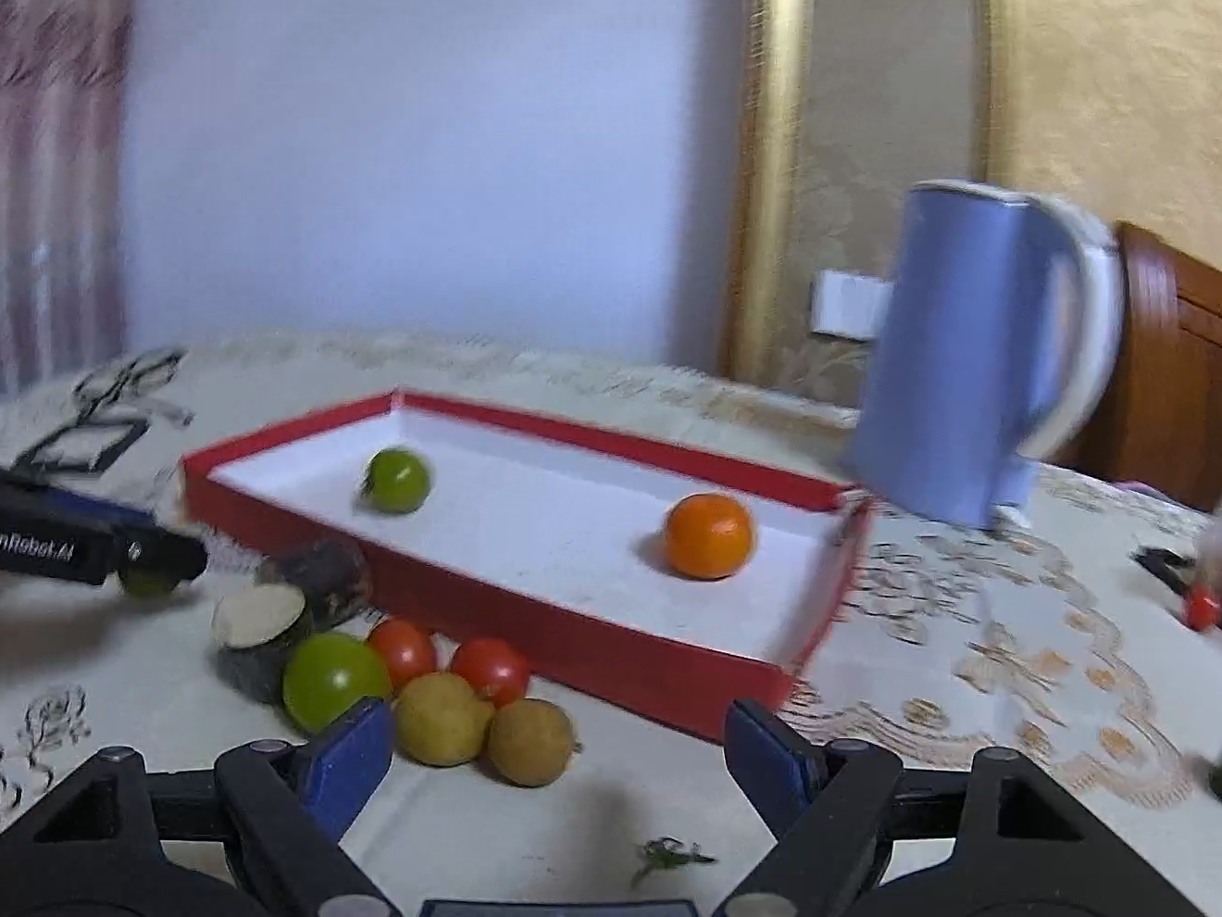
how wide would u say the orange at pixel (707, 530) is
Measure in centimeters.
4.2
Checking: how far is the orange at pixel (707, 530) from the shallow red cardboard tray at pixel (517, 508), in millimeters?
114
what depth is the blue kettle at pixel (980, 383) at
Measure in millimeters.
380
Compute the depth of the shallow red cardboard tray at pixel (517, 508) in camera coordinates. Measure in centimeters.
37.6
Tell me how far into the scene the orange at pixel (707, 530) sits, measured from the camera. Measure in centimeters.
30.6
